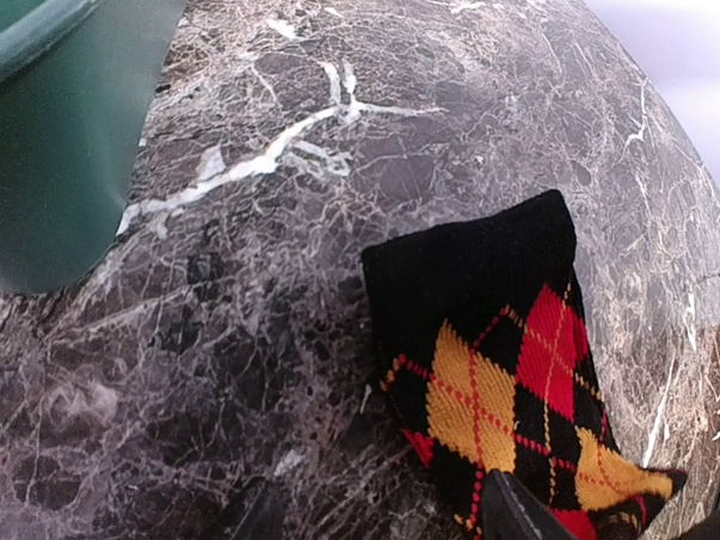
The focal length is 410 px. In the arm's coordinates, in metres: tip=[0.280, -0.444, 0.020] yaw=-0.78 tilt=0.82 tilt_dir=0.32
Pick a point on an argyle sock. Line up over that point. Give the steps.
Argyle sock: pixel (486, 378)
Going straight down, the gripper lands at: (355, 484)
Error right in the picture ≈ 0.040 m
Error up in the picture ≈ 0.029 m
Picture right, in the arm's axes = (cos(yaw), sin(yaw)) = (cos(-0.78), sin(-0.78)) = (0.711, -0.703)
Picture up, in the arm's axes = (-sin(yaw), cos(yaw)) = (0.703, 0.711)
Move = error right · picture right + error up · picture up = 0.040 · (0.711, -0.703) + 0.029 · (0.703, 0.711) = (0.049, -0.008) m
Goal = tip + move = (0.280, -0.444) + (0.049, -0.008) = (0.329, -0.452) m
Distance to move = √(0.049² + (-0.008)²) = 0.050 m
Lined up before moving (within 0.02 m)? 0.050 ≥ 0.02, so no
